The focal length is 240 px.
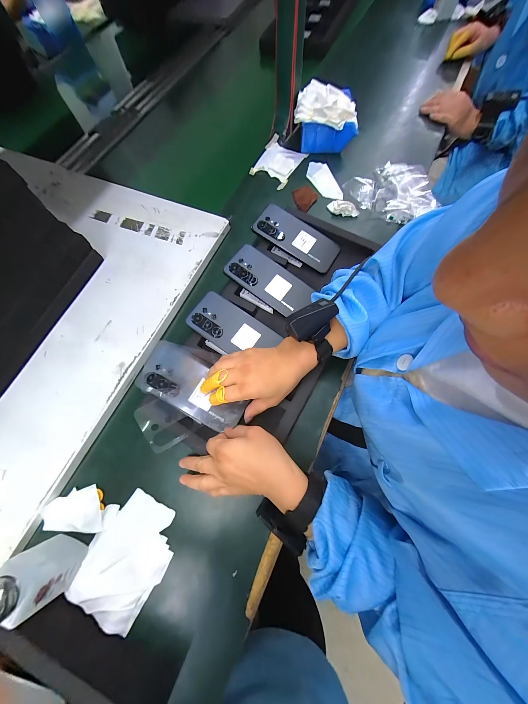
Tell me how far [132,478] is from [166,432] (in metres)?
0.099

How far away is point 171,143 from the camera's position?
95.4 centimetres

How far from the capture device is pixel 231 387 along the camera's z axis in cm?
32.6

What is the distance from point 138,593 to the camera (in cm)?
31.3

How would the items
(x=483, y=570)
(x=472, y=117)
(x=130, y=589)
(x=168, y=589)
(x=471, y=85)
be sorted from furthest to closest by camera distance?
(x=471, y=85) → (x=472, y=117) → (x=168, y=589) → (x=130, y=589) → (x=483, y=570)

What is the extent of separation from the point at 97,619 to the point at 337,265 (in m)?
0.652

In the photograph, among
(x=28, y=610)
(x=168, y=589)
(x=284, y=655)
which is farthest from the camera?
(x=284, y=655)

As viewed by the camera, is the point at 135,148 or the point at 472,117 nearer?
the point at 472,117

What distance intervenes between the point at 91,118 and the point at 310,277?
5.534ft

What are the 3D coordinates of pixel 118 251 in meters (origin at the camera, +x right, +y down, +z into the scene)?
(-0.303, -0.209, 0.489)

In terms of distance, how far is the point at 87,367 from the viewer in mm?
410

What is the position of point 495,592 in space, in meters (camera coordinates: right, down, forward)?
(0.140, 0.146, 0.142)

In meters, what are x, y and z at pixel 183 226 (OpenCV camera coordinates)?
(-0.171, -0.266, 0.500)

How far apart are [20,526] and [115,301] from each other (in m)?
0.369

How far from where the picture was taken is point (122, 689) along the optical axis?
263 millimetres

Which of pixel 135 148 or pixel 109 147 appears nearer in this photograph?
pixel 109 147

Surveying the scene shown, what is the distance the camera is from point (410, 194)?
536 mm

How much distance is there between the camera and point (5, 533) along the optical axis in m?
0.331

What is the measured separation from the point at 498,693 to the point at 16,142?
137.0 centimetres

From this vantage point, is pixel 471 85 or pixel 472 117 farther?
pixel 471 85

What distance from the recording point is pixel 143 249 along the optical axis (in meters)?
0.484

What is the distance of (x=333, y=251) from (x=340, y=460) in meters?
0.401

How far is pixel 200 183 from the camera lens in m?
1.323
